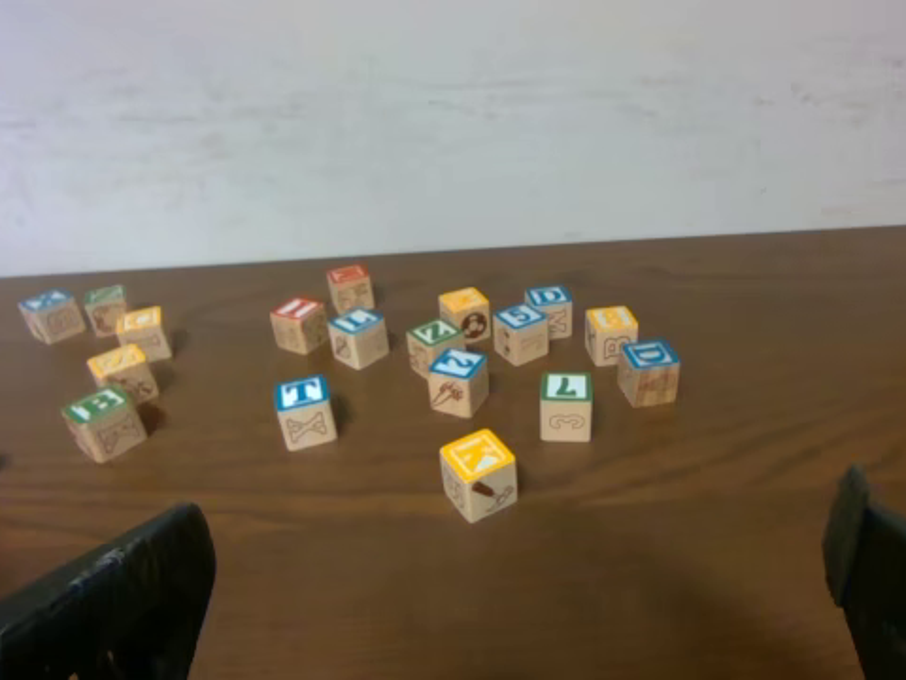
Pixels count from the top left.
the green-bordered cube @ (436, 337) along-axis offset from the fingertips (m): 0.306
the plain-faced block @ (646, 374) horizontal offset from tool tip (m; use signs: + is right): 0.080
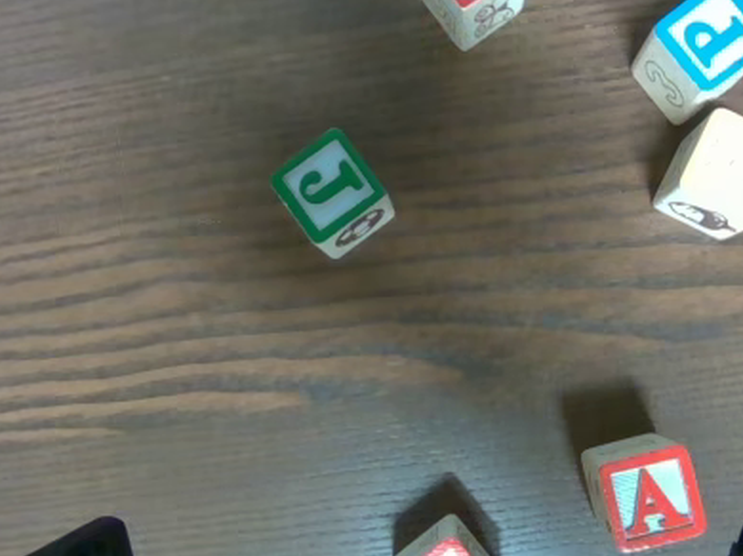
the block @ (326, 183) along-axis offset from the fingertips (m): 0.135
the block @ (326, 183) horizontal offset from tool tip (m; count right as positive): -0.032
